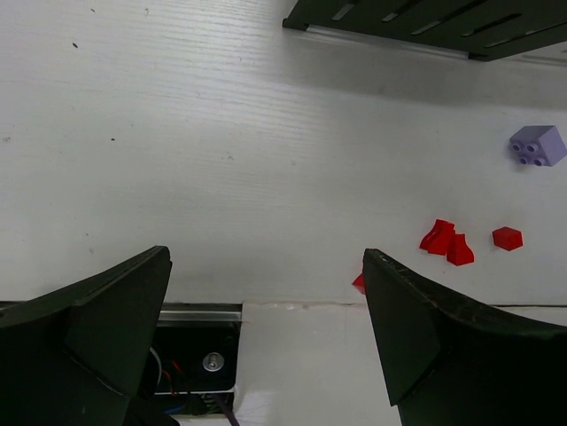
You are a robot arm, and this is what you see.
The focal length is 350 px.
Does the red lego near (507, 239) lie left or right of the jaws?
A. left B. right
B.

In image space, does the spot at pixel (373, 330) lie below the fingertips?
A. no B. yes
B.

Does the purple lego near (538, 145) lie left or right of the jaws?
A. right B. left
A.

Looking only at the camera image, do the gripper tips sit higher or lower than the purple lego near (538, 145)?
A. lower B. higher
A.

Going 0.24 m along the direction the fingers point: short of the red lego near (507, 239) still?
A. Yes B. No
B.

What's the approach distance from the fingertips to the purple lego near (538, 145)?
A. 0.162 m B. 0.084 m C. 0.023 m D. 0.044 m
A.

